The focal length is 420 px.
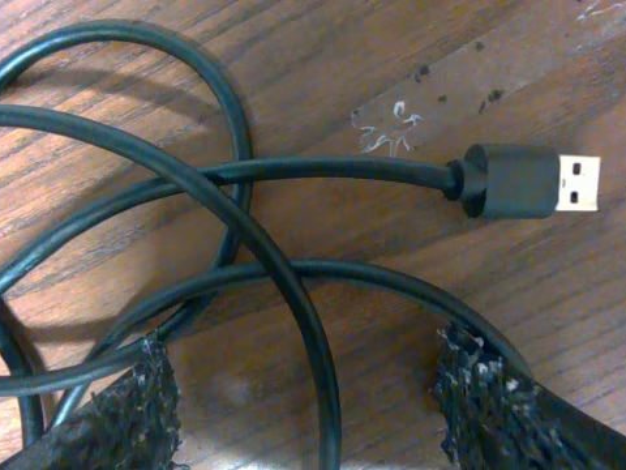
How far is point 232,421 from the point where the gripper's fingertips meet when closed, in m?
0.021

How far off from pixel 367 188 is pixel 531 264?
0.042 metres

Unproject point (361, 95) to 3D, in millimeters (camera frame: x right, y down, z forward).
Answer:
(12, -34, 102)

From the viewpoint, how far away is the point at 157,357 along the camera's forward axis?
96mm

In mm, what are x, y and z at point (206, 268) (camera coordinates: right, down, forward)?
(-26, 8, 104)

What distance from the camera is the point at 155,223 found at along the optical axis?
0.345 ft

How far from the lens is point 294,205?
0.338 ft

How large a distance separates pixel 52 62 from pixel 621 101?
0.140 meters

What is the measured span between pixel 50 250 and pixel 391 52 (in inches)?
3.80

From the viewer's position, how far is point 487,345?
0.093 metres

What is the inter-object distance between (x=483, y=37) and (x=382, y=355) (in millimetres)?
79

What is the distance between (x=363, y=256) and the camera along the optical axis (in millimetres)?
102

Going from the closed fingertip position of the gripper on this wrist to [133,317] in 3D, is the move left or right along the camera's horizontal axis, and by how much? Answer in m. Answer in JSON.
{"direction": "left", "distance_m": 0.040}

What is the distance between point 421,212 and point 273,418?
0.201 feet

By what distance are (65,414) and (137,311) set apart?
0.033m

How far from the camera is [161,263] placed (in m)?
0.105

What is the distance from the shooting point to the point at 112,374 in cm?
10.0

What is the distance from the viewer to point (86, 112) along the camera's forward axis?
0.107 m

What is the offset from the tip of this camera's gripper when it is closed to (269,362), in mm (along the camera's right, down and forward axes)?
(-7, -4, 8)

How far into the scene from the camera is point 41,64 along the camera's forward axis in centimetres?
10.8

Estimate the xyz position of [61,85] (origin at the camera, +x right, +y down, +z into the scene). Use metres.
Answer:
(-0.066, -0.039, 0.108)
